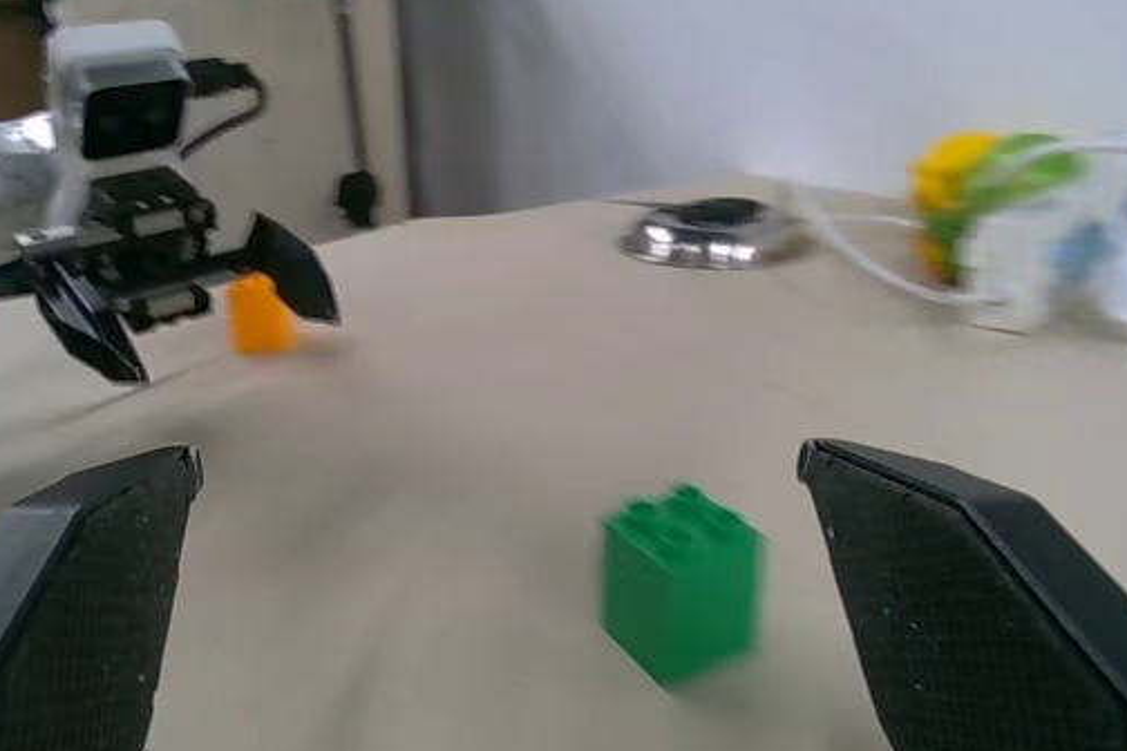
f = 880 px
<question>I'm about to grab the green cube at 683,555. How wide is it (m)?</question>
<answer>0.042 meters.</answer>
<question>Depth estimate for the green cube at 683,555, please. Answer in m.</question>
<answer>0.231 meters.</answer>
